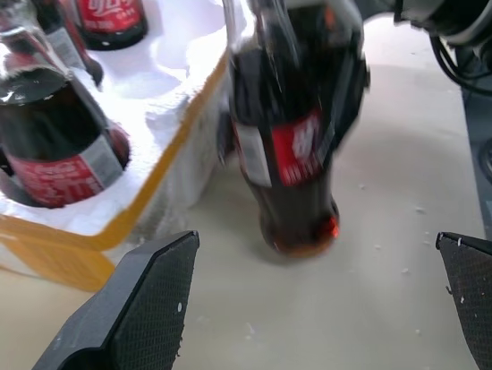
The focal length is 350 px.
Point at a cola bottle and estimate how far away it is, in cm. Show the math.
Location: (275, 103)
Edge pixels: (235, 135), (322, 121)
Apparent size = √((322 - 235)² + (135 - 121)²) = 88 px
Real size ≈ 4.3 cm
Distance from the camera = focal length × real size / apparent size = 350 × 4.3 / 88 = 17.1 cm
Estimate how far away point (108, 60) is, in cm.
28.0
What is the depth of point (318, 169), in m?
0.18
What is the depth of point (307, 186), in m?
0.19
